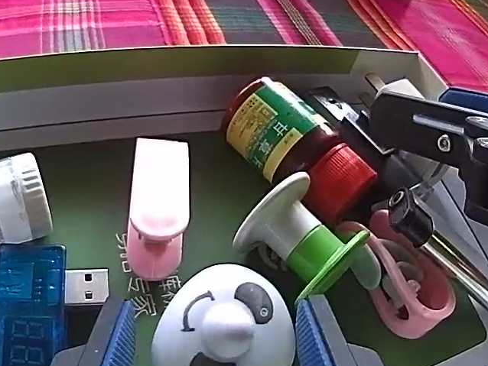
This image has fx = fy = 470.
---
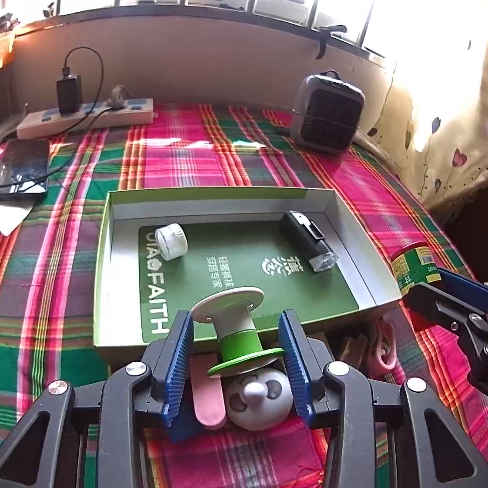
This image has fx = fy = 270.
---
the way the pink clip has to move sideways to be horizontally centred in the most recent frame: left.
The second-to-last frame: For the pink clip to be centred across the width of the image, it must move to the right.
